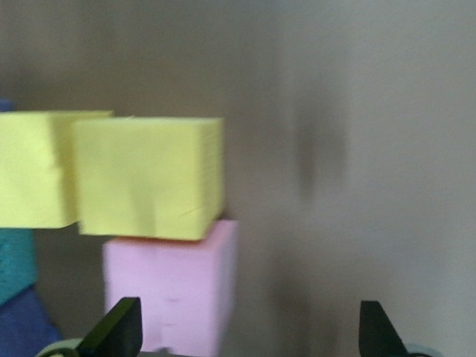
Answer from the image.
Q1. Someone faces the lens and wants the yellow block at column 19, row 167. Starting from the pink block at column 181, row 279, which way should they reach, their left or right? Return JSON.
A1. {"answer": "right"}

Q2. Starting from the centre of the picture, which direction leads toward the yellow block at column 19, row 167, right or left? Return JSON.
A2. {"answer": "left"}

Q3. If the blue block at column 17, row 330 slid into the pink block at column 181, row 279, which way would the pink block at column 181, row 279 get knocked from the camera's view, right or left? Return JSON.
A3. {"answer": "right"}

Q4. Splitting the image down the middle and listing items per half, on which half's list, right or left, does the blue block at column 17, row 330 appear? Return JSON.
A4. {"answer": "left"}

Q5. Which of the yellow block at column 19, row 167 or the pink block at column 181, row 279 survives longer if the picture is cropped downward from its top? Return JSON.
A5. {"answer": "the pink block"}

